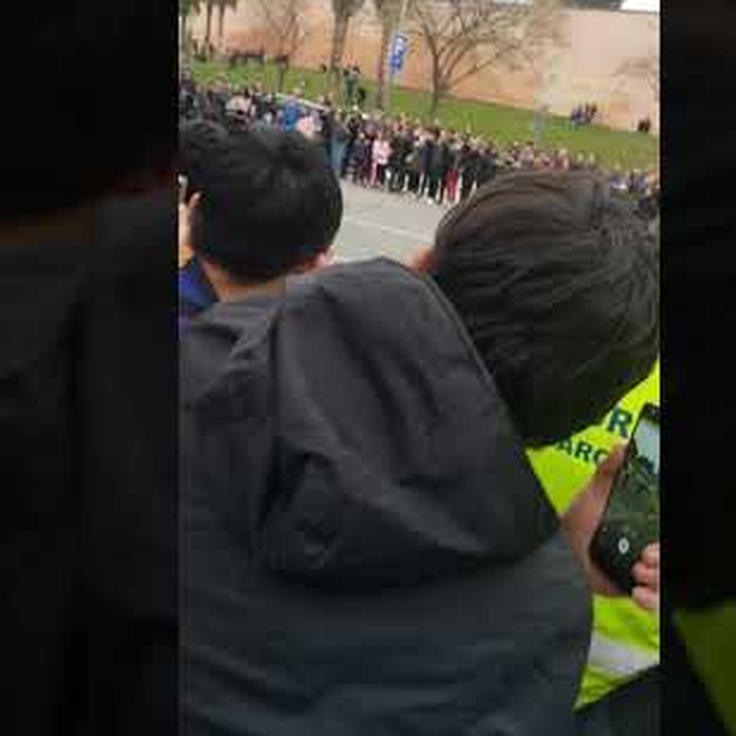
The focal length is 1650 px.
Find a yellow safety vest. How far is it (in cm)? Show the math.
Location: (610, 615)
Edge pixels: (594, 427), (615, 687)
Span in pixels = √((615 − 594)² + (687 − 427)²) = 261 px
Actual span ≈ 32.0 cm
Depth = focal length × actual span ÷ span in pixels = 1650 × 32.0 ÷ 261 = 202.3 cm
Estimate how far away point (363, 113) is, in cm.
187.5
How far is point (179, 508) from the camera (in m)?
1.853
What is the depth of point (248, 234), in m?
1.828
